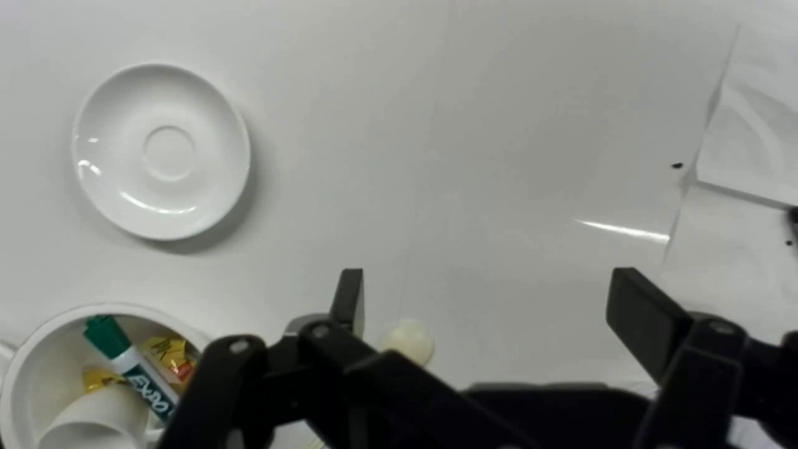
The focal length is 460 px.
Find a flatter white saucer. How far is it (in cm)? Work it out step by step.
Location: (166, 153)
Edge pixels: (100, 85), (220, 219)
Apparent size = √((220 - 100)² + (219 - 85)²) = 180 px
True size ≈ 12.4 cm
Depth = focal length × true size / apparent size = 460 × 12.4 / 180 = 31.7 cm
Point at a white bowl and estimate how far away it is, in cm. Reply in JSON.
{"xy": [46, 368], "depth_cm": 30.6}
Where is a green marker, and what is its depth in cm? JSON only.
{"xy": [138, 370], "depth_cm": 31.5}
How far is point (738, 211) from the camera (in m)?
0.344
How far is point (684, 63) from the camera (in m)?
0.335
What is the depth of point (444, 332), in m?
0.357
